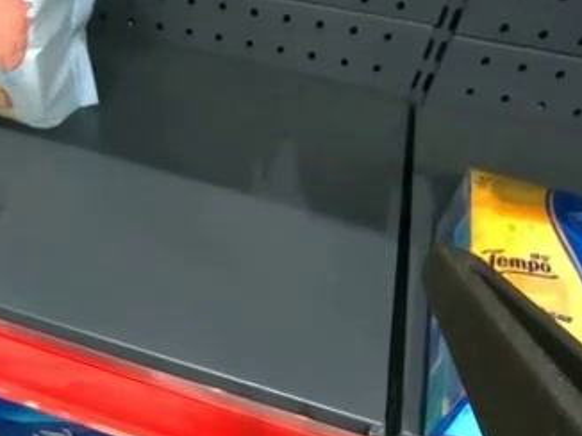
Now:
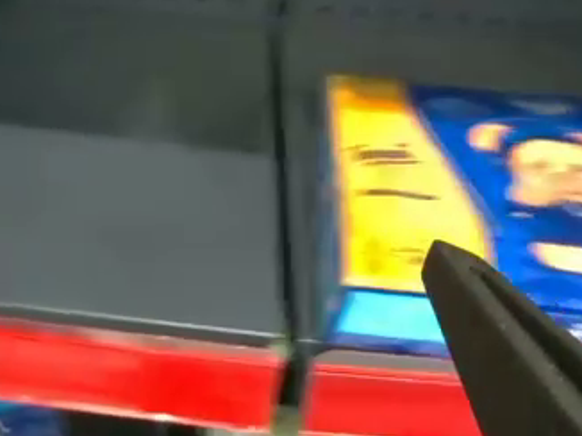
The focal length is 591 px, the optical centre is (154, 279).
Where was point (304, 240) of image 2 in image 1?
[419, 330]
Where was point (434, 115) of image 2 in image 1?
[577, 230]
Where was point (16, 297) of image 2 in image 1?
[132, 337]
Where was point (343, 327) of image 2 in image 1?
[453, 432]
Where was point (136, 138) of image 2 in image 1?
[263, 197]
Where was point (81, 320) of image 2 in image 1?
[190, 371]
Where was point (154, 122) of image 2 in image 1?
[282, 183]
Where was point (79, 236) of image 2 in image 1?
[197, 287]
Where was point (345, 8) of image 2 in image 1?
[490, 93]
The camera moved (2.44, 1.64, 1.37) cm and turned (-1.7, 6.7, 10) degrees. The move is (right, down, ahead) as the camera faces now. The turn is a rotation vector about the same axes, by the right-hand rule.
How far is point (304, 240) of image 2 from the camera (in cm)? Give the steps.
Same point in image 1: (419, 330)
Lens distortion: small
With the camera's turn undone = (419, 330) rotated by (1.7, -6.7, -10) degrees = (343, 272)
Parallax in x = 343 − 304 = 39 px
Pixels from centre = 343 − 154 = 189 px
Depth = (focal length × move right − pixels from centre × move ahead) / parallax = (591 × 2.44 − 189 × 1.37) / 39 = (1442.04 − 258.93) / 39 = 1183.11 / 39 = 30.3 cm
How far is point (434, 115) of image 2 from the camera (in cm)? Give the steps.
Same point in image 1: (577, 230)
Lens distortion: small
With the camera's turn undone = (577, 230) rotated by (1.7, -6.7, -10) degrees = (467, 154)
Parallax in y = 154 − 115 = 39 px
Pixels from centre = 154 − 279 = -125 px
Depth = (focal length × move down − pixels from centre × move ahead) / parallax = (591 × 1.64 − (-125) × 1.37) / 39 = (969.24 − (-171.25)) / 39 = 1140.49 / 39 = 29.2 cm
